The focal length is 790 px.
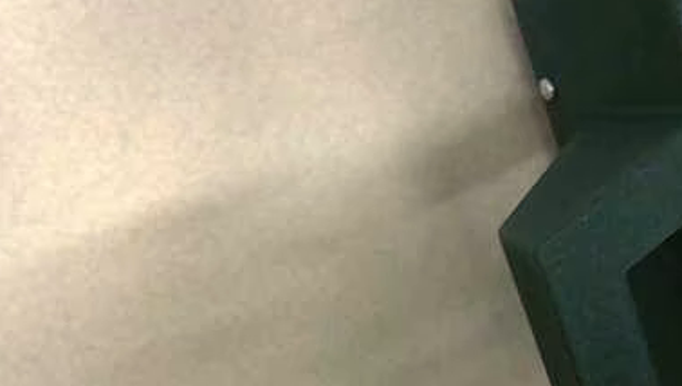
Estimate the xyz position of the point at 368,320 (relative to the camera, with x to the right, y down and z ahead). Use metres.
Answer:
(0.008, 0.037, 0.226)

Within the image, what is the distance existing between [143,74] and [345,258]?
7.4cm

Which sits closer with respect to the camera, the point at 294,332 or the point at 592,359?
the point at 592,359

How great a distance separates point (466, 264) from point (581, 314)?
0.090 m

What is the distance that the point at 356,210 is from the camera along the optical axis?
0.731 feet

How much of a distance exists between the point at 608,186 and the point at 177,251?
4.84 inches

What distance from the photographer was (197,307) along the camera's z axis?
22.0cm

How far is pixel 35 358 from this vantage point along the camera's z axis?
215 millimetres

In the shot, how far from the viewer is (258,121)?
21.7 cm

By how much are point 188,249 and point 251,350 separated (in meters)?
0.034

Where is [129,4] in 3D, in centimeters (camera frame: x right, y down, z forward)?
(-5.5, -4.8, 21.1)

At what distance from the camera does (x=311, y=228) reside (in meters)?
0.222

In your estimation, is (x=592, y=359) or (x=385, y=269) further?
(x=385, y=269)

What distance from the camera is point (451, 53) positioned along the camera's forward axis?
0.222 meters

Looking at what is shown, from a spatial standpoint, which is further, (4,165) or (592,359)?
(4,165)

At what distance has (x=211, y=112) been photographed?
21.5cm

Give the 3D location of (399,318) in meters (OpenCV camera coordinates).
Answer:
(0.017, 0.037, 0.227)

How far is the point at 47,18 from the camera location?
20.8 cm

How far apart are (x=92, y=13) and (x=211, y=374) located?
102 mm

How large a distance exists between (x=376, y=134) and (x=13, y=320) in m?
0.112

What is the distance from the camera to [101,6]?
0.210 meters
